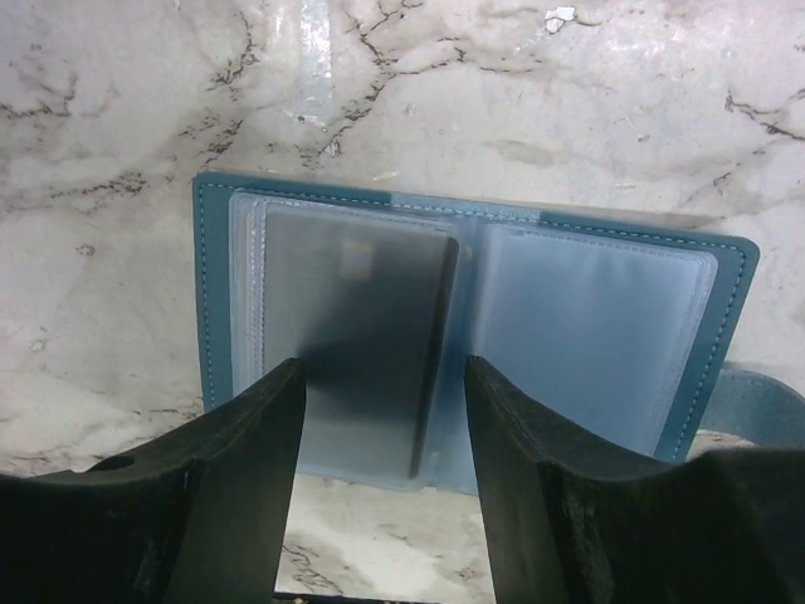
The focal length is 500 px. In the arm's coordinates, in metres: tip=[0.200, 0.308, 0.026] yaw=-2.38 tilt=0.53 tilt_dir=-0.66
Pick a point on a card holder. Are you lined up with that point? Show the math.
Card holder: pixel (608, 317)
Where the gripper would land: (388, 359)
Offset right in the picture ~ 0.065 m
Offset up in the picture ~ 0.016 m
Picture right, in the arm's axes = (cos(yaw), sin(yaw)) = (cos(-2.38), sin(-2.38)) = (-0.724, -0.690)
Picture up, in the arm's axes = (-sin(yaw), cos(yaw)) = (0.690, -0.724)
Move = offset right * picture right + offset up * picture up = 0.065 * (-0.724, -0.690) + 0.016 * (0.690, -0.724) = (-0.036, -0.056) m
Target = tip + move = (0.200, 0.308) + (-0.036, -0.056) = (0.164, 0.252) m
Length of the move = sqrt((-0.036)**2 + (-0.056)**2) = 0.067 m
Lined up (within 0.02 m)? 0.067 >= 0.02, so no
